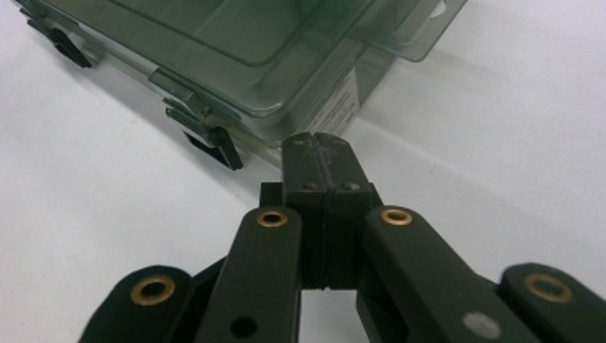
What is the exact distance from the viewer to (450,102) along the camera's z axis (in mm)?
138

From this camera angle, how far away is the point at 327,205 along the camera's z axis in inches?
3.15

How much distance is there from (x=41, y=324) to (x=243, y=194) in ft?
0.303

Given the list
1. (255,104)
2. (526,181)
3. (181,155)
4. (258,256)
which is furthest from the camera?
(181,155)

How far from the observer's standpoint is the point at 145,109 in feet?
0.554

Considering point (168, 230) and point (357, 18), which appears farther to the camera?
point (168, 230)

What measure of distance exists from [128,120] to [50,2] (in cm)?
5.9

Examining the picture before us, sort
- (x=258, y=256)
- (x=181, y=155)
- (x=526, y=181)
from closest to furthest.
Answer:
1. (x=258, y=256)
2. (x=526, y=181)
3. (x=181, y=155)

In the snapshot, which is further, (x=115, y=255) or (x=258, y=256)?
(x=115, y=255)

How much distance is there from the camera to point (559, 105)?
128mm

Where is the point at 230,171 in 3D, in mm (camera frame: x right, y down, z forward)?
(-29, 0, 143)

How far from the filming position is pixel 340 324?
0.363 feet

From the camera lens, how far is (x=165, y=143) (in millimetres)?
157

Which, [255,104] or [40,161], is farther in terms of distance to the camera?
[40,161]

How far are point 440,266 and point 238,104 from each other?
6.6 cm

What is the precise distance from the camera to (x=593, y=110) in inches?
4.92

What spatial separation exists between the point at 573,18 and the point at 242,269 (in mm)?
161

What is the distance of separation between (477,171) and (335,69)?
0.199 feet

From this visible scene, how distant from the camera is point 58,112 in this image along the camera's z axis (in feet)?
0.598

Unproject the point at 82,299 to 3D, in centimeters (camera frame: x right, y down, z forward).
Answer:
(-8.5, 4.9, 13.3)

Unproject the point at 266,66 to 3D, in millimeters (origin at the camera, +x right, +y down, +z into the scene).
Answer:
(-10, -30, 102)

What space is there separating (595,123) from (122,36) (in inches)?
6.52

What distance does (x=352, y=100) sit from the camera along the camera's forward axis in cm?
13.1
